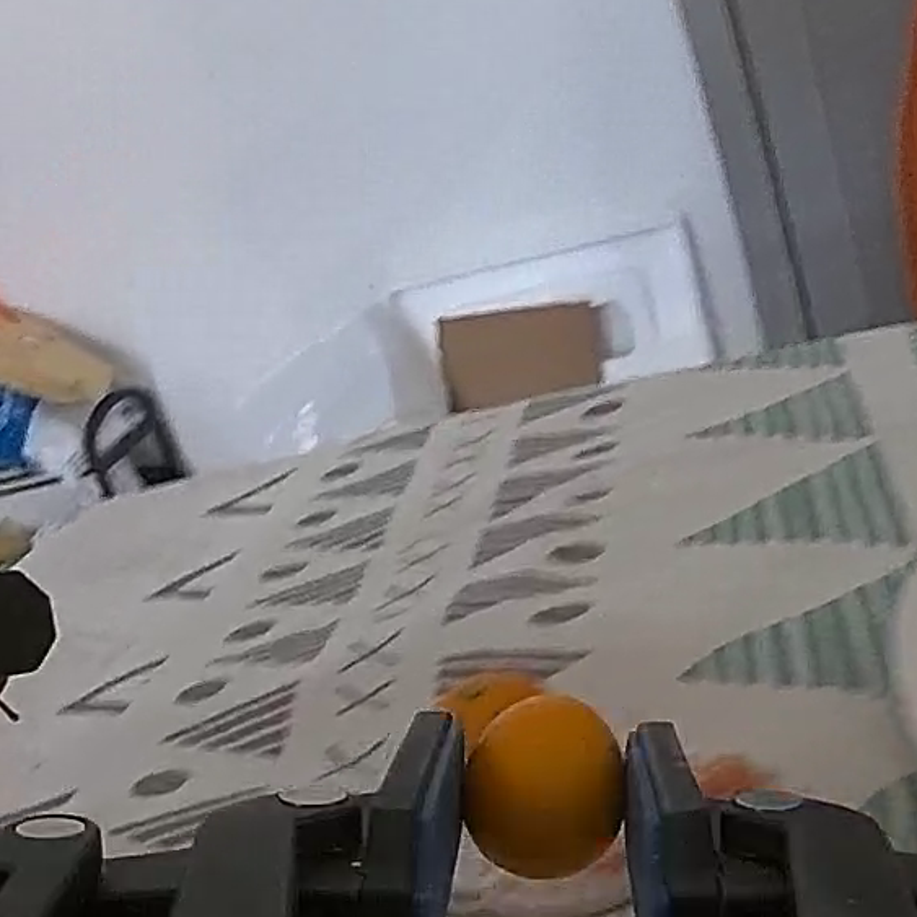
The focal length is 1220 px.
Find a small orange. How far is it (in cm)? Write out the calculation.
Pixel: (549, 771)
Endpoints: (544, 694), (544, 878)
Size in the image = 878 - 694 = 184 px
Real size ~ 2.0 cm
Depth = focal length * real size / size in the image = 1220 * 2.0 / 184 = 13.3 cm
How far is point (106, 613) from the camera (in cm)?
48.9
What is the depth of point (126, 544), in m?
0.57
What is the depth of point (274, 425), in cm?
180.0
